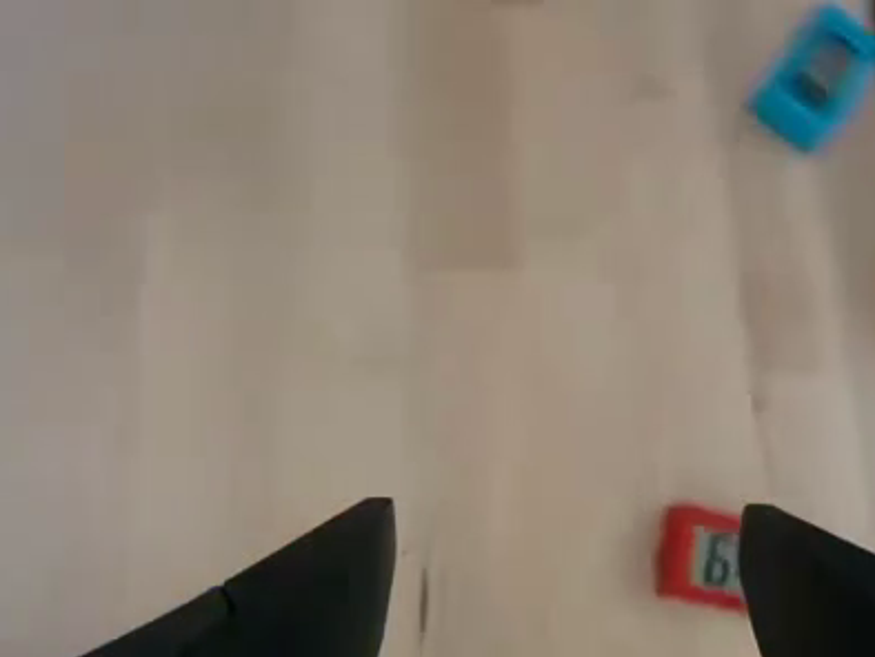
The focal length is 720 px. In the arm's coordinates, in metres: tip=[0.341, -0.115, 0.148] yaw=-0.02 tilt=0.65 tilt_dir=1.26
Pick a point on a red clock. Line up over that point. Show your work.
Red clock: at (700, 540)
Going straight down, the gripper lands at: (435, 572)
Gap right in the picture ≈ 0.098 m
Gap up in the picture ≈ 0.012 m
Picture right, in the arm's axes = (cos(yaw), sin(yaw)) = (cos(-0.02), sin(-0.02)) = (1.000, -0.020)
Picture up, in the arm's axes = (-sin(yaw), cos(yaw)) = (0.020, 1.000)
Move = gap right × picture right + gap up × picture up = 0.098 × (1.000, -0.020) + 0.012 × (0.020, 1.000) = (0.098, 0.010) m
Target = tip + move = (0.341, -0.115) + (0.098, 0.010) = (0.439, -0.105) m
Distance to move = √(0.098² + 0.010²) = 0.099 m
Lined up to begin with (within 0.02 m)? 0.099 ≥ 0.02, so no
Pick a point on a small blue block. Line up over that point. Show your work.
Small blue block: at (809, 96)
Going straight down, the gripper lands at: (435, 572)
Gap right in the picture ≈ 0.159 m
Gap up in the picture ≈ 0.206 m
Picture right, in the arm's axes = (cos(yaw), sin(yaw)) = (cos(-0.02), sin(-0.02)) = (1.000, -0.020)
Picture up, in the arm's axes = (-sin(yaw), cos(yaw)) = (0.020, 1.000)
Move = gap right × picture right + gap up × picture up = 0.159 × (1.000, -0.020) + 0.206 × (0.020, 1.000) = (0.163, 0.203) m
Target = tip + move = (0.341, -0.115) + (0.163, 0.203) = (0.504, 0.088) m
Distance to move = √(0.163² + 0.203²) = 0.260 m
Lined up to begin with (within 0.02 m)? 0.260 ≥ 0.02, so no
